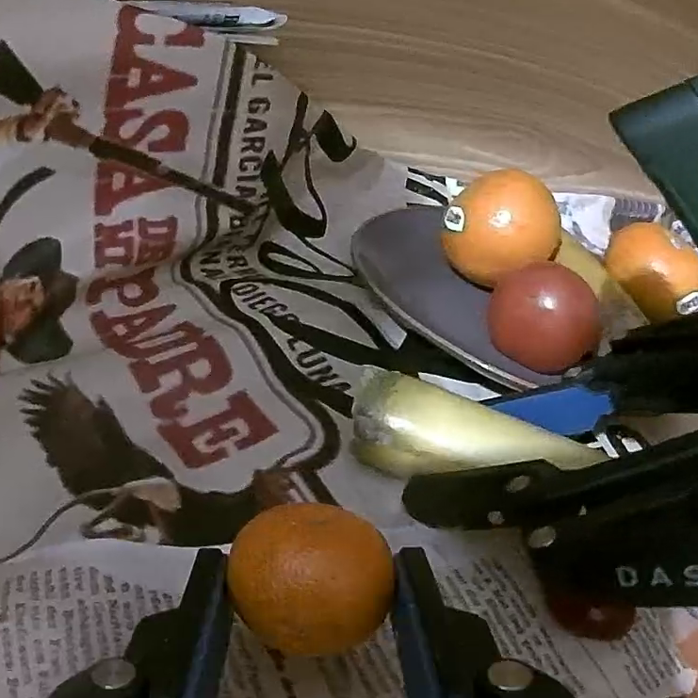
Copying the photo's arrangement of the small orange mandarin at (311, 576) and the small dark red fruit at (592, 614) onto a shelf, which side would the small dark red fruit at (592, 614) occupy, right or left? right
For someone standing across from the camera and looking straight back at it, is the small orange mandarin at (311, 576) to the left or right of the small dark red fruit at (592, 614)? right
